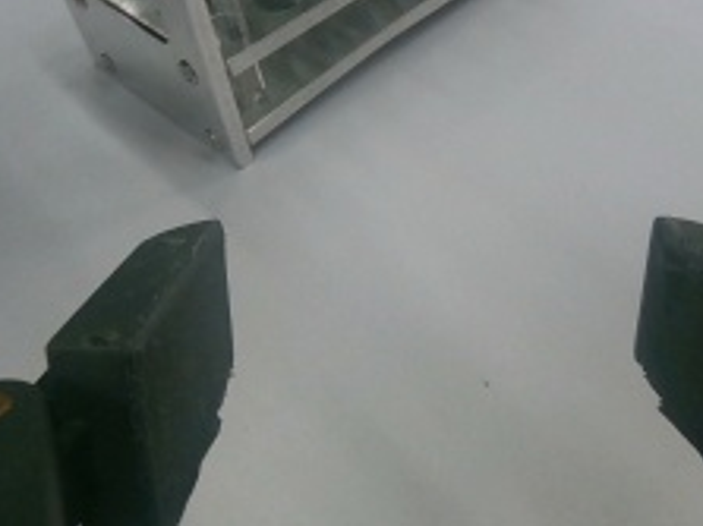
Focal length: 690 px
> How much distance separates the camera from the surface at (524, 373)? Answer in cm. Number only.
19.1
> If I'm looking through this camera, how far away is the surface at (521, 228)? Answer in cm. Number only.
22.2
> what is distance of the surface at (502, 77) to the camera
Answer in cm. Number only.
27.0
